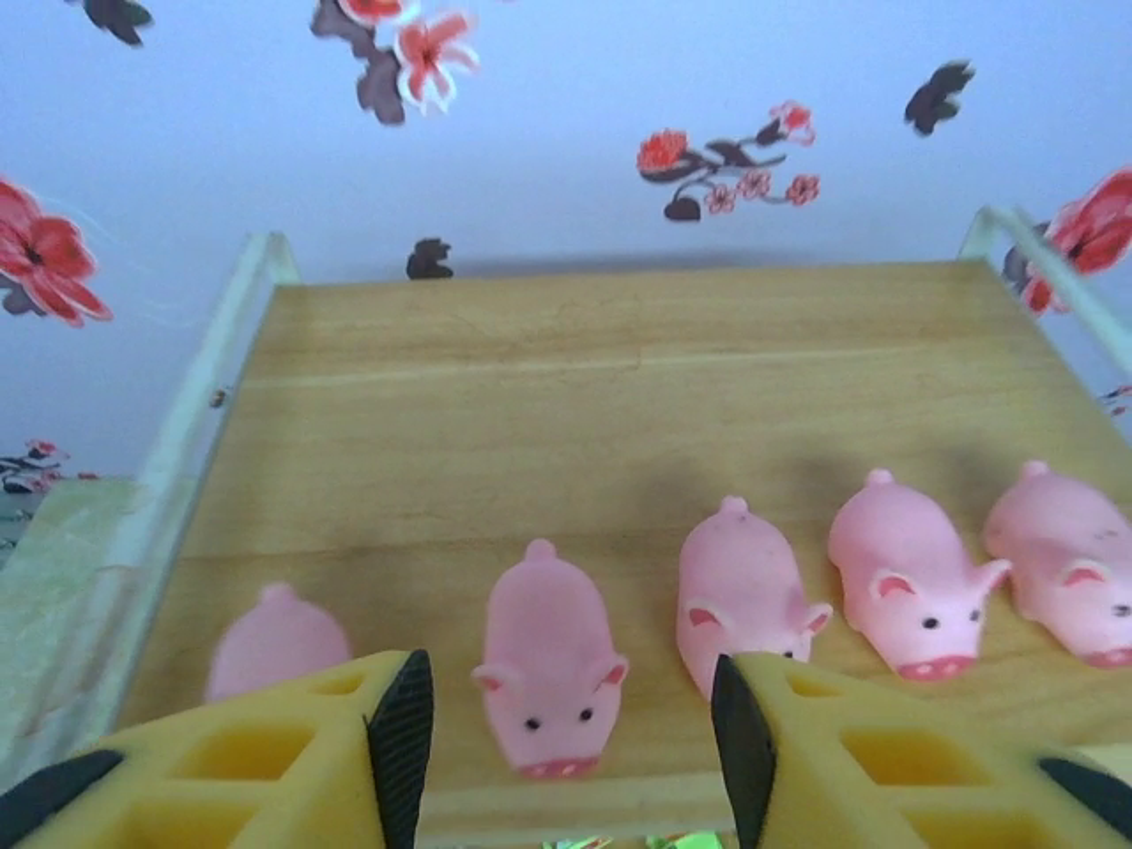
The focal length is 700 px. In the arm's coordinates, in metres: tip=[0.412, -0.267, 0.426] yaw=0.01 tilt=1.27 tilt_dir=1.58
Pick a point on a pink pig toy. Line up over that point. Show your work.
Pink pig toy: pixel (552, 673)
Where the gripper would land: (566, 804)
Error right in the image ~ -0.003 m
Error up in the image ~ 0.018 m
Image right, in the arm's axes = (cos(yaw), sin(yaw)) = (cos(0.01), sin(0.01)) = (1.000, 0.010)
Image up, in the arm's axes = (-sin(yaw), cos(yaw)) = (-0.010, 1.000)
Move = error right * image right + error up * image up = -0.003 * (1.000, 0.010) + 0.018 * (-0.010, 1.000) = (-0.003, 0.018) m
Target = tip + move = (0.412, -0.267) + (-0.003, 0.018) = (0.409, -0.249) m
Length of the move = sqrt((-0.003)**2 + 0.018**2) = 0.018 m
Lined up before the move (within 0.02 m)? 0.018 < 0.02, so yes
